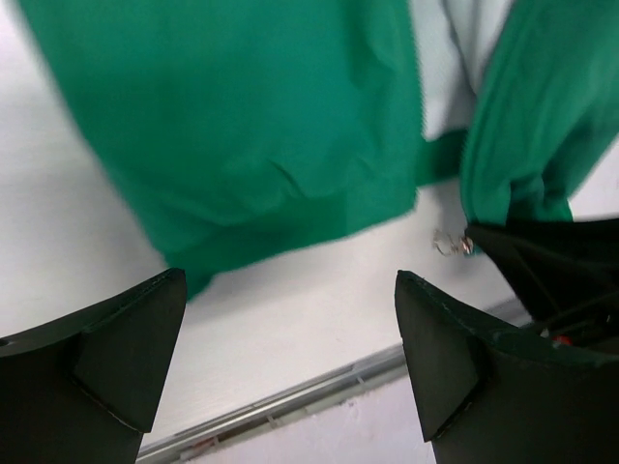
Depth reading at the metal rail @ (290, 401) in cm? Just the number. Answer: 33.7
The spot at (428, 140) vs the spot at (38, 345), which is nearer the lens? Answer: spot at (38, 345)
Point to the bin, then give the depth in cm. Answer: no bin in this image
